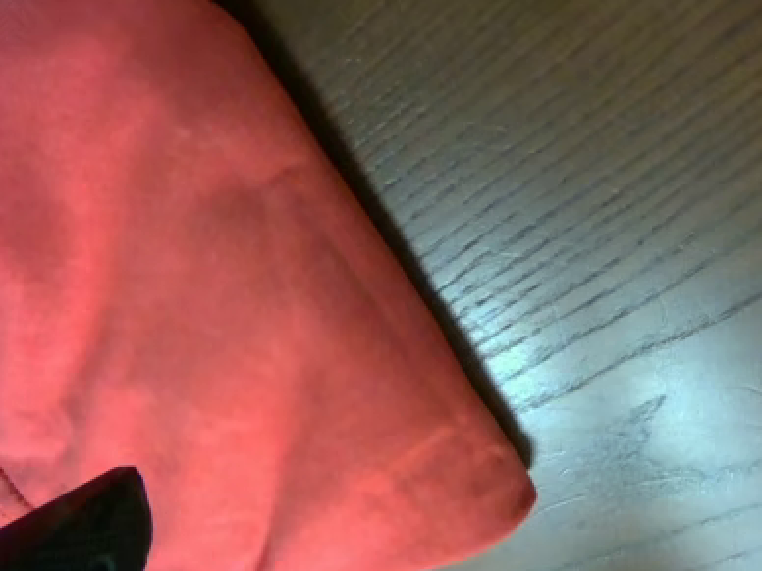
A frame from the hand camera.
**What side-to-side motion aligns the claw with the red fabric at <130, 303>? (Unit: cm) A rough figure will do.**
left by 10 cm

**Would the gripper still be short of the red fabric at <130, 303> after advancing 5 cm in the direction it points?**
yes

